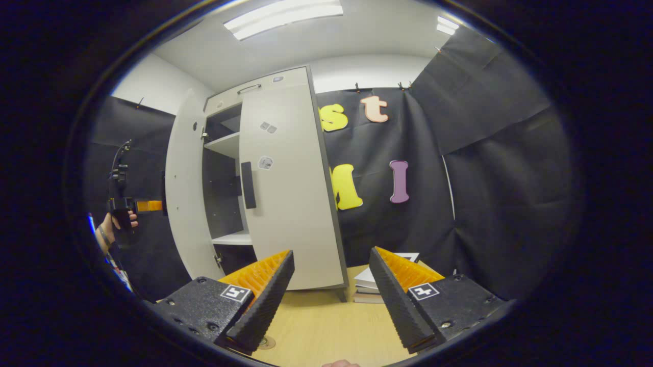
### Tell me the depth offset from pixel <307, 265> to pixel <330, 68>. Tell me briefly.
Pixel <330, 68> is more remote from the camera than pixel <307, 265> by 67.8 centimetres.

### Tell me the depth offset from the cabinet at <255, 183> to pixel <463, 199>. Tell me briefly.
Pixel <463, 199> is more remote from the camera than the cabinet at <255, 183> by 28.4 centimetres.

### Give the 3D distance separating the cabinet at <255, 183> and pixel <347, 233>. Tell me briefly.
Taking depth into account, the cabinet at <255, 183> and pixel <347, 233> are 70.9 centimetres apart.

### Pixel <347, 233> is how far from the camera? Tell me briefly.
The camera is separated from pixel <347, 233> by 98.6 centimetres.

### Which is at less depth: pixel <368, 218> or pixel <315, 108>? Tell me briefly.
Between pixel <315, 108> and pixel <368, 218>, the nearer to the camera turns out to be pixel <315, 108>.

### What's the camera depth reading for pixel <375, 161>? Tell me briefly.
The range from the camera to pixel <375, 161> is 98.6 centimetres.

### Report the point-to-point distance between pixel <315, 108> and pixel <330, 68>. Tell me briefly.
The estimated distance from pixel <330, 68> to pixel <315, 108> is 115.9 centimetres.

